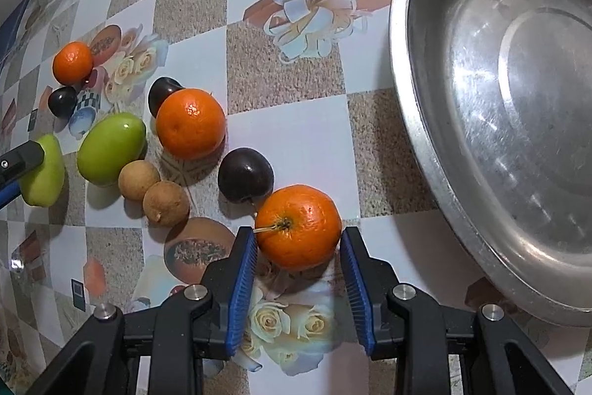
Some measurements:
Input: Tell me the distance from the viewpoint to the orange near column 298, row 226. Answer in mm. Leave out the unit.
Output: 117
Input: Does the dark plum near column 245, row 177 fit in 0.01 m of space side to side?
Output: No
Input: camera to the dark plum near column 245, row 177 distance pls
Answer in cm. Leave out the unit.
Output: 13.9
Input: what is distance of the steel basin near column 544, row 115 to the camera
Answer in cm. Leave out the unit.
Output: 11.7
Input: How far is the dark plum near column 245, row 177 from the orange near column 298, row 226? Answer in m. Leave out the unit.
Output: 0.038
